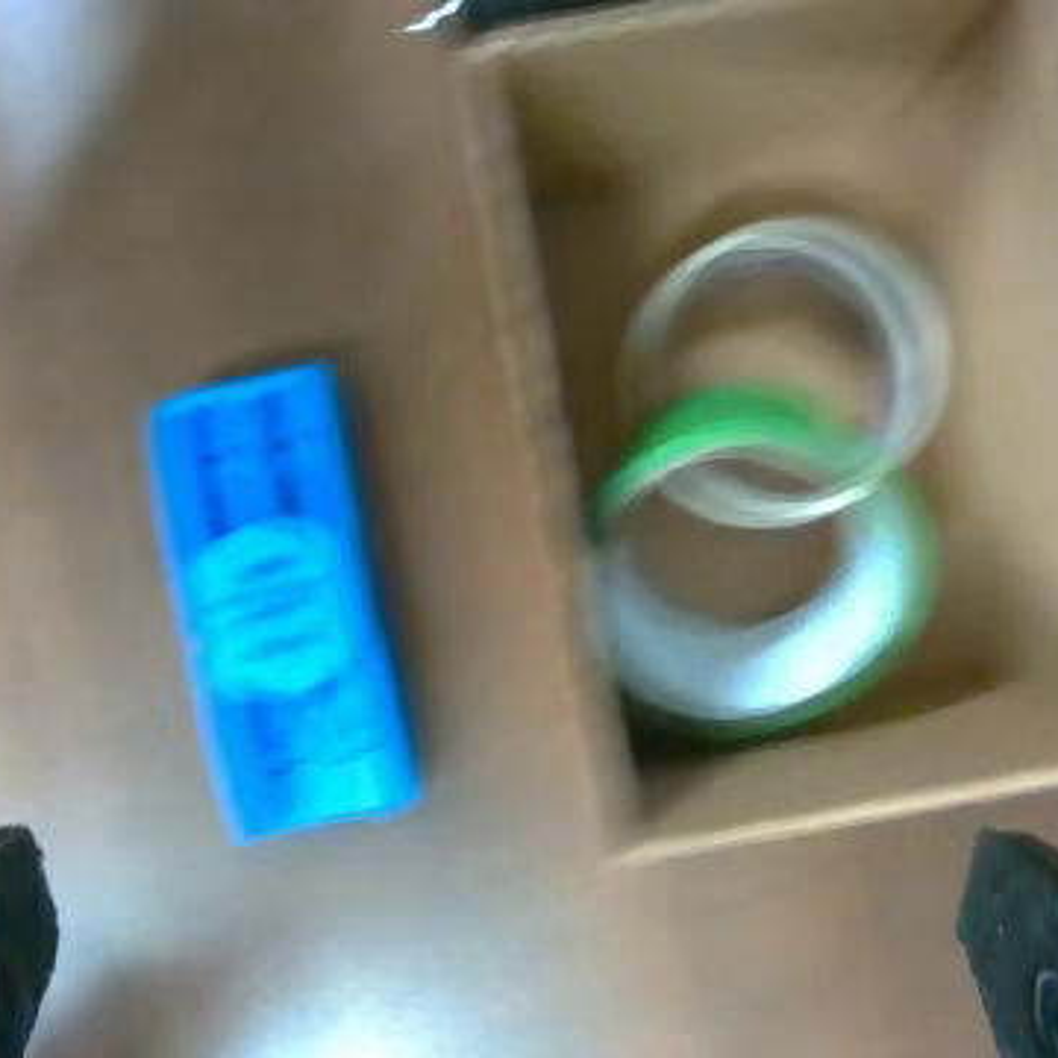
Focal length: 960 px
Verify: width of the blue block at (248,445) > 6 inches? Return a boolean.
False
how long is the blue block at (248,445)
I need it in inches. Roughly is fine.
Roughly 6 inches
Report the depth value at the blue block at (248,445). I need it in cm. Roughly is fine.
Roughly 30 centimeters
